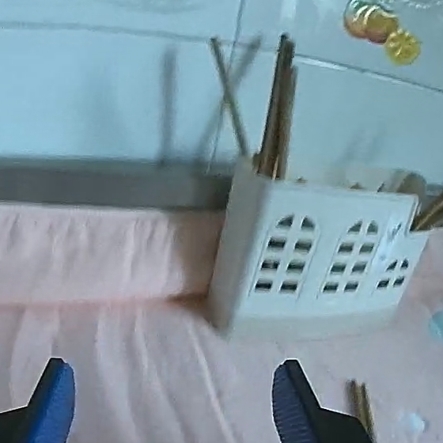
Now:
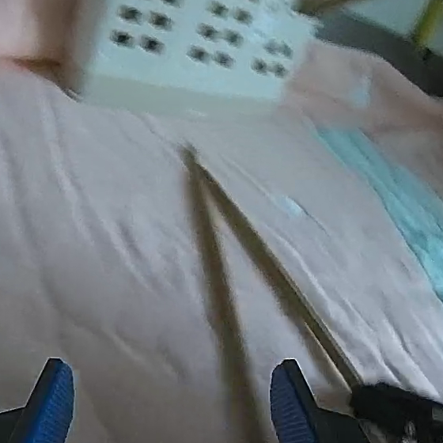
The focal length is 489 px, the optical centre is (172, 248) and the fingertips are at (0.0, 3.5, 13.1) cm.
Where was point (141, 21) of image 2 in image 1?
[281, 269]
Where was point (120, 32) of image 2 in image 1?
[262, 281]
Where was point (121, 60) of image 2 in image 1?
[263, 303]
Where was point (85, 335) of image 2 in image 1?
out of view
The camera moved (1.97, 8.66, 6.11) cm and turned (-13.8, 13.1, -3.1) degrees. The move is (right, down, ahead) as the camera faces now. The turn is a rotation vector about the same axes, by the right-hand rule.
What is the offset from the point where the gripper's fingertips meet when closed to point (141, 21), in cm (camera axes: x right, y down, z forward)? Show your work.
In image 1: (281, 269)
Lens distortion: too large to triangulate
Depth ≈ 31.6 cm
Right of the camera ≈ -2.2 cm
Down from the camera ≈ -15.9 cm
Offset = (right, down, depth) - fingertips = (-2.2, -15.9, 31.6) - (0.0, 3.5, 13.1) = (-2.2, -19.4, 18.5) cm
Between the fingers? no
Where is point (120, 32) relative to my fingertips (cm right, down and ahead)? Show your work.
In image 1: (262, 281)
Lens distortion: too large to triangulate
Depth ≈ 31.7 cm
Right of the camera ≈ -3.7 cm
Down from the camera ≈ -15.1 cm
Offset = (right, down, depth) - fingertips = (-3.7, -15.1, 31.7) - (0.0, 3.5, 13.1) = (-3.7, -18.6, 18.6) cm
Between the fingers? no
